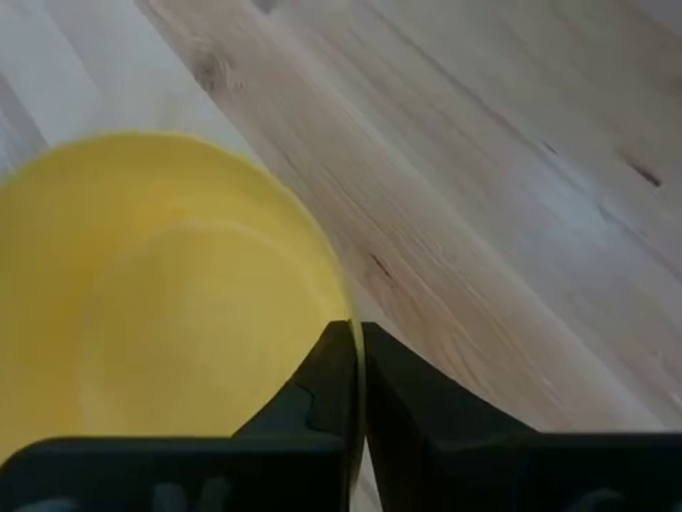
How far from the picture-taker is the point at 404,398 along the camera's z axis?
70 millimetres

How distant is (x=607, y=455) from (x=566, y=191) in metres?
0.140

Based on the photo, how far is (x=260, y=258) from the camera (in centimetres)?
13.8

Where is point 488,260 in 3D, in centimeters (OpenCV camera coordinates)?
(5.1, 0.2, 16.5)

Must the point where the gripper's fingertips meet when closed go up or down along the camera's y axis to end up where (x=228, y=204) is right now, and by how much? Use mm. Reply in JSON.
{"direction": "up", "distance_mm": 35}

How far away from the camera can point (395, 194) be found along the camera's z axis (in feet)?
0.586

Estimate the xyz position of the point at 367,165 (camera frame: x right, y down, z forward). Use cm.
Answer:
(1.0, -3.6, 18.4)

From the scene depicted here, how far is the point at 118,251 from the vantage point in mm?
142

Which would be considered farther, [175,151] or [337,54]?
[337,54]

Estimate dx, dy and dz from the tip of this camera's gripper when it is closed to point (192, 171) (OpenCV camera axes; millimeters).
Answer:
(-44, -43, 16)

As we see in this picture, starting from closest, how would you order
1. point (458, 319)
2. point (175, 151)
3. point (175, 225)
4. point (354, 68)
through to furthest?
point (175, 151) < point (175, 225) < point (458, 319) < point (354, 68)

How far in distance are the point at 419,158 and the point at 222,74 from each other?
10.3 centimetres

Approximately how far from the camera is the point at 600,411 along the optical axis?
14.8cm

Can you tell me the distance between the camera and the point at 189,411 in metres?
0.140

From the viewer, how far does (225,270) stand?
140mm

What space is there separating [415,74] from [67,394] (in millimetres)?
168

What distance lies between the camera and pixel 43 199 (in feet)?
0.394

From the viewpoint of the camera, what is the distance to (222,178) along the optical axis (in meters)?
0.127

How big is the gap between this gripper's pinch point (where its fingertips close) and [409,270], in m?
0.068

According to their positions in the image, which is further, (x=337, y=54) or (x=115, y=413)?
(x=337, y=54)

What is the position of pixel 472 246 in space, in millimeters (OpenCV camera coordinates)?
(46, -3, 167)

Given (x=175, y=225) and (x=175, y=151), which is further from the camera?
(x=175, y=225)

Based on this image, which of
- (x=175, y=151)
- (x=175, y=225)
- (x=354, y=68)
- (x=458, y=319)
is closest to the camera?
(x=175, y=151)

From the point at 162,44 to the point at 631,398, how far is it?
246mm

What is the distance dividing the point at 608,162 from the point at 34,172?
17.3 centimetres

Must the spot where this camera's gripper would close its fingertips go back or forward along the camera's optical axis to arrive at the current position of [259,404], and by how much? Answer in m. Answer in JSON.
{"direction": "forward", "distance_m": 0.028}

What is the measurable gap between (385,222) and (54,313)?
11.7cm
